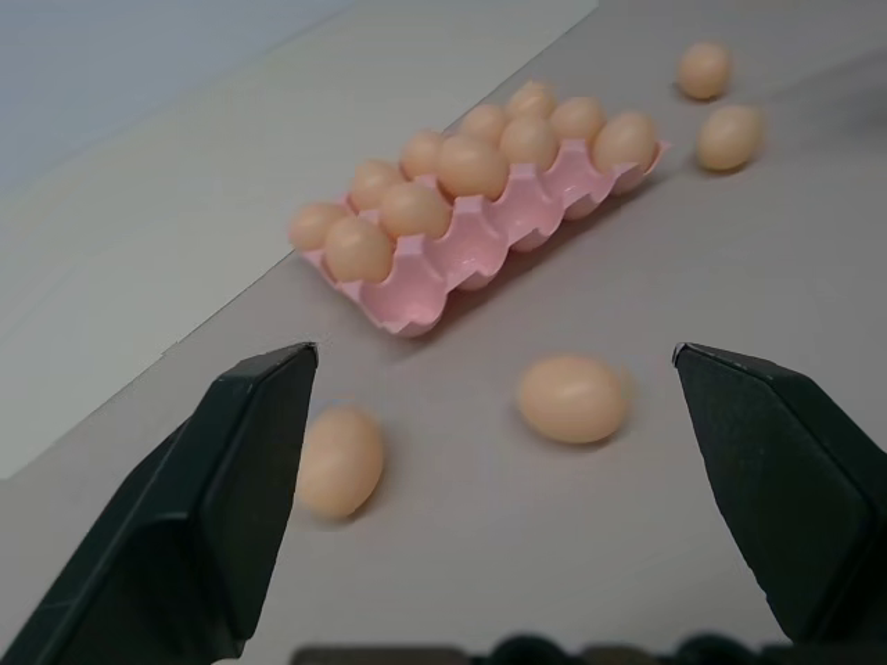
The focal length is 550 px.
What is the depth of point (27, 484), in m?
0.289
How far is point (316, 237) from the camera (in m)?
0.338
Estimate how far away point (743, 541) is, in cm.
8.3
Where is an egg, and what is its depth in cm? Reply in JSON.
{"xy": [343, 450], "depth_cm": 22.9}
